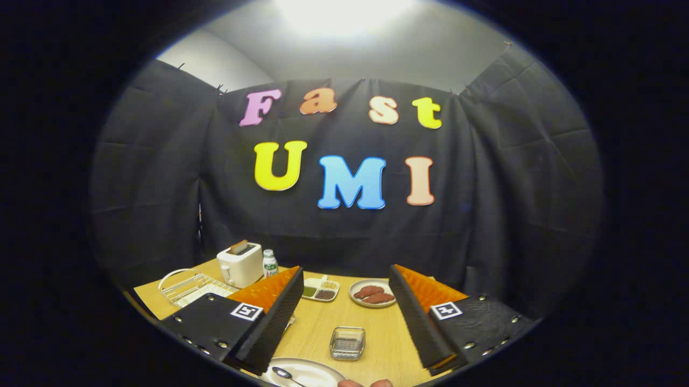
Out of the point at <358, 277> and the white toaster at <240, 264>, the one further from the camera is the point at <358, 277>.
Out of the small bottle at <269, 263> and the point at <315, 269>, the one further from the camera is the point at <315, 269>.
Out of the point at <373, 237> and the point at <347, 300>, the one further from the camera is the point at <373, 237>.
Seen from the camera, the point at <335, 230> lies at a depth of 91 centimeters.
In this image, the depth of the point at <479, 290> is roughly 66 centimeters.
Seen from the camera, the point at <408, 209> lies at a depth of 92 centimeters.
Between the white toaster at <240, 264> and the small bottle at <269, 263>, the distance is 12 centimeters.
